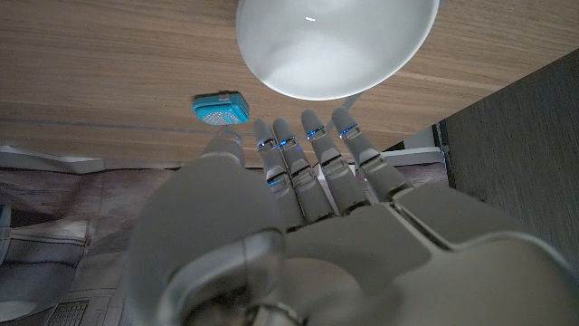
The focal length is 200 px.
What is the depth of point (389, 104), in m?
0.355
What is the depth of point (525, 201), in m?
1.180
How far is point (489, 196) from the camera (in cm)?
134.5
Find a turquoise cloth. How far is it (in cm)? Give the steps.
Pixel: (222, 110)
Endpoints: (219, 93), (221, 125)
Size in the image = √((221 − 219)² + (125 − 93)²) = 32 px
True size ≈ 5.0 cm
Depth = focal length × true size / size in the image = 200 × 5.0 / 32 = 31.2 cm
